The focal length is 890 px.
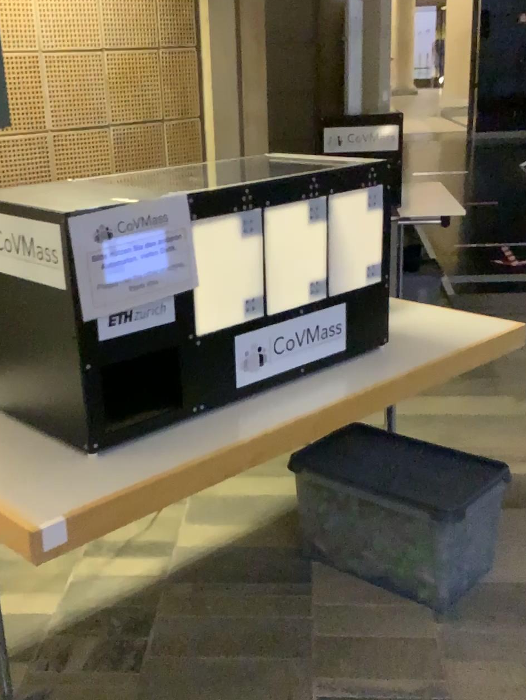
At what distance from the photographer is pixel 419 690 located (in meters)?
2.24

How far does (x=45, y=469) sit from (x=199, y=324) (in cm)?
47

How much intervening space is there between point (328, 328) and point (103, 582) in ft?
3.58

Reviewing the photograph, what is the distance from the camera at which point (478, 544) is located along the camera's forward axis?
8.71 feet

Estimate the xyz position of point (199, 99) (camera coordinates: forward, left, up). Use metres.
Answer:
(3.40, 0.24, 0.96)

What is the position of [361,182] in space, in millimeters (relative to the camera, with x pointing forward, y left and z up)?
(2277, -251, 427)

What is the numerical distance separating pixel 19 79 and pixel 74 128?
0.83 ft

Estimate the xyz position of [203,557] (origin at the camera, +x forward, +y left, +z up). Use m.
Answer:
(2.87, 0.19, -0.67)

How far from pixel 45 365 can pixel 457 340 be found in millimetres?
1223

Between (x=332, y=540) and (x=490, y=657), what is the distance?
0.61m

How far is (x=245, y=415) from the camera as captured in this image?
205cm

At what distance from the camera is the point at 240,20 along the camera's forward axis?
3454mm

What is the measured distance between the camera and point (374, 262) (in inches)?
94.6

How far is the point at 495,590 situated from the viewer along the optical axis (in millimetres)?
2646

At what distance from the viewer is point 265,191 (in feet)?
6.75

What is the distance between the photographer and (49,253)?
178cm

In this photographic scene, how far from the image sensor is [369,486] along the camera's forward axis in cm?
258

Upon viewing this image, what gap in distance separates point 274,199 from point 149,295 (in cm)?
42
